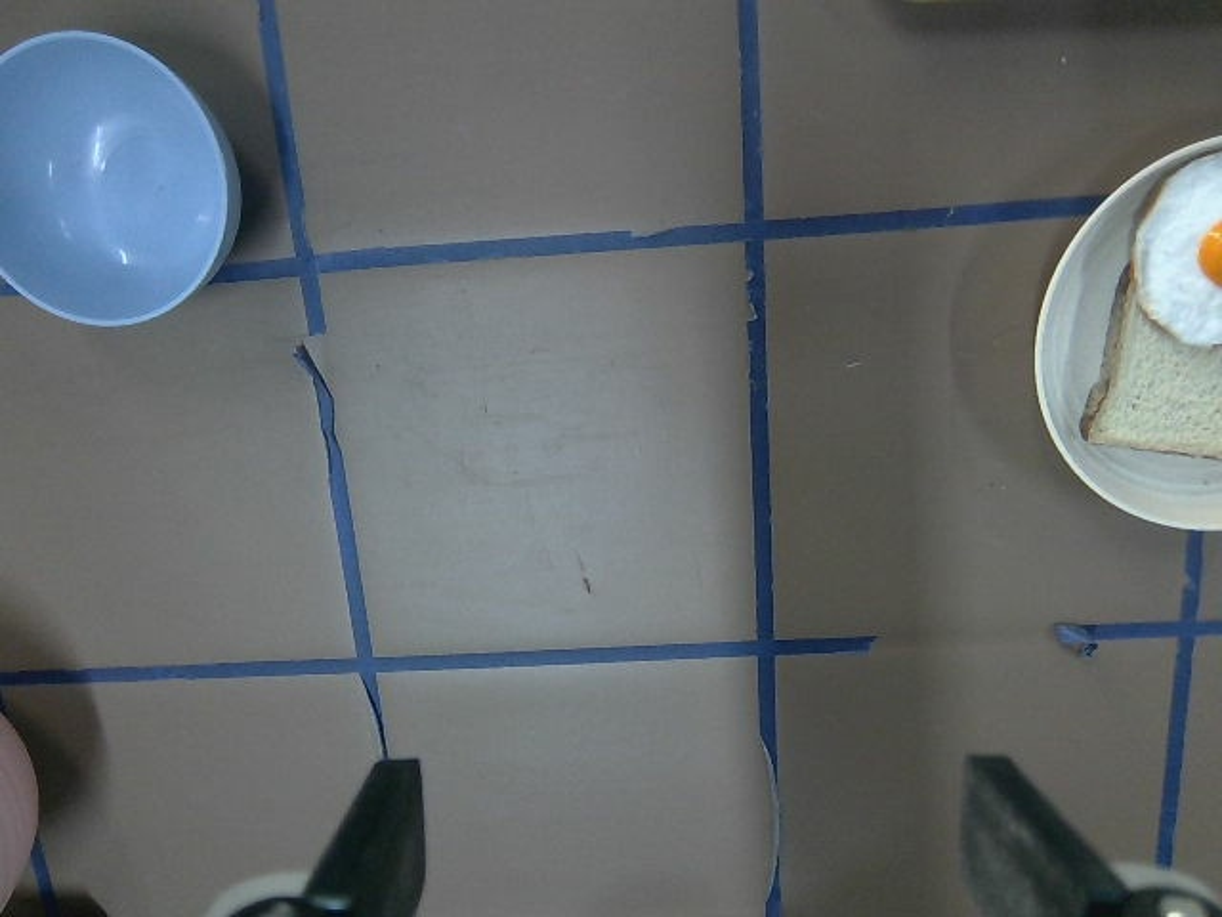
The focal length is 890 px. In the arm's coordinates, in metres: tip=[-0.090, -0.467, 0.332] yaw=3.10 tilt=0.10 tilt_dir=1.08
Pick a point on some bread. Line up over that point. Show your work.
Bread: pixel (1156, 396)
Where the gripper would land: (669, 440)
Error right in the image ≈ 0.249 m
Error up in the image ≈ 0.023 m
Image right, in the arm's axes = (cos(yaw), sin(yaw)) = (cos(3.10), sin(3.10)) = (-0.999, 0.042)
Image up, in the arm's axes = (-sin(yaw), cos(yaw)) = (-0.042, -0.999)
Move = error right × image right + error up × image up = 0.249 × (-0.999, 0.042) + 0.023 × (-0.042, -0.999) = (-0.250, -0.013) m
Goal = tip + move = (-0.090, -0.467) + (-0.250, -0.013) = (-0.340, -0.480) m
Distance to move = √((-0.250)² + (-0.013)²) = 0.250 m
Lined up already (within 0.02 m)? 0.250 ≥ 0.02, so no
